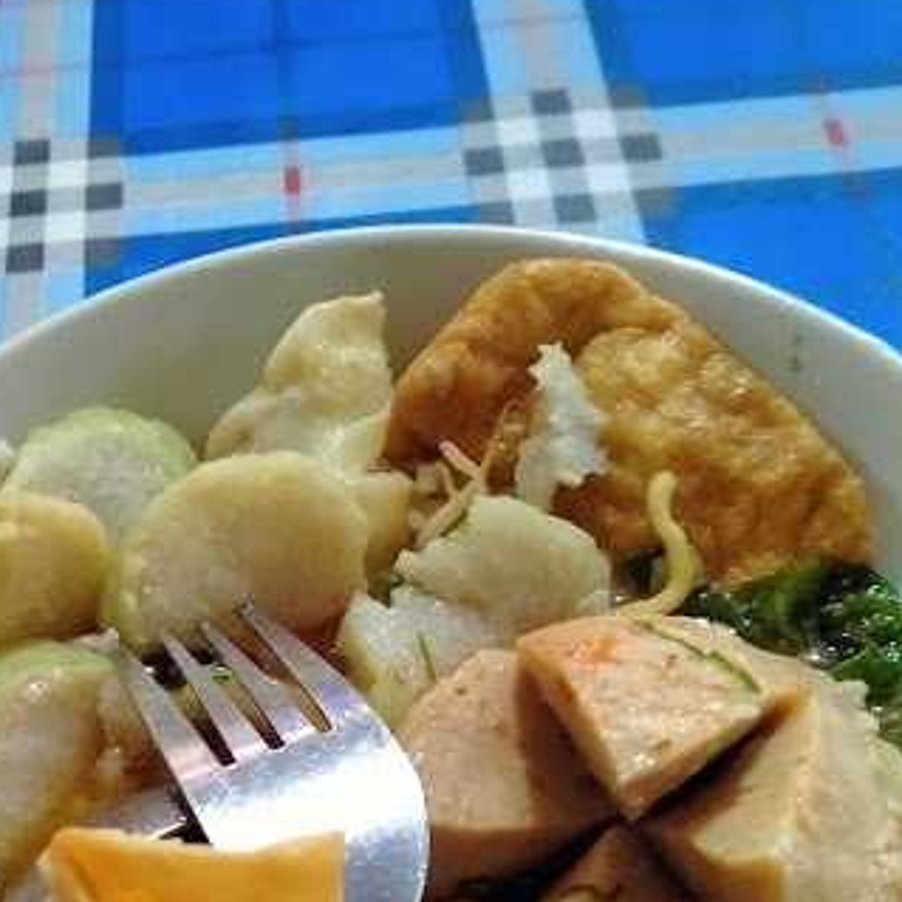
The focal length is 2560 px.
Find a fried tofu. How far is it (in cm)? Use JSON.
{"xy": [643, 414], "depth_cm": 37.8}
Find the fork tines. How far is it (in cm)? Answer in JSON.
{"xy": [255, 697], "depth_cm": 35.2}
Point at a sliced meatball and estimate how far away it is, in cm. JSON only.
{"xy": [804, 846], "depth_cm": 31.9}
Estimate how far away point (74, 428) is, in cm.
37.8
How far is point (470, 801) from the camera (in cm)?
34.2
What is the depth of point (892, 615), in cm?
36.4
